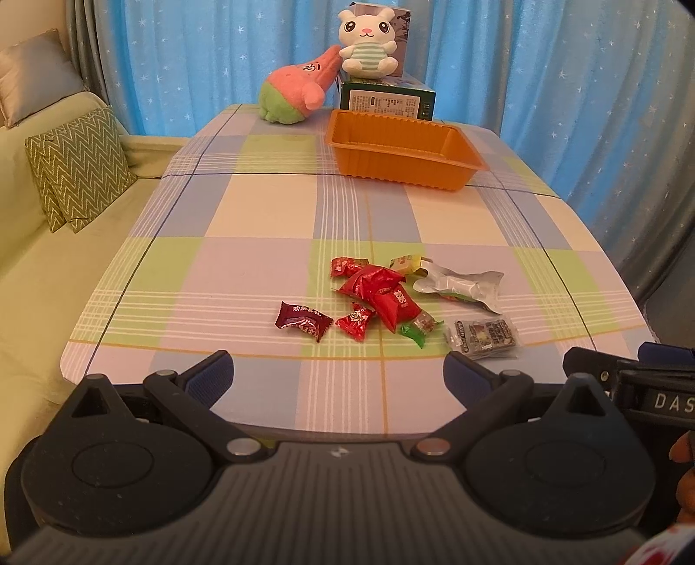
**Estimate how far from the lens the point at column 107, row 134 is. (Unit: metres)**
0.914 metres.

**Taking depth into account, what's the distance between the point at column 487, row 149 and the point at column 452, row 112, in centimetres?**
29.8 centimetres.

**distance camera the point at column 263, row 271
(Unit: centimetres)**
36.7 centimetres.

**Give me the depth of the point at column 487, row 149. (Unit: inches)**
27.7 inches.

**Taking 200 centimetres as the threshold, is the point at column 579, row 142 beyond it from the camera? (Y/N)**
N.

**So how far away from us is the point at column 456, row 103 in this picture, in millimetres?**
889 millimetres.

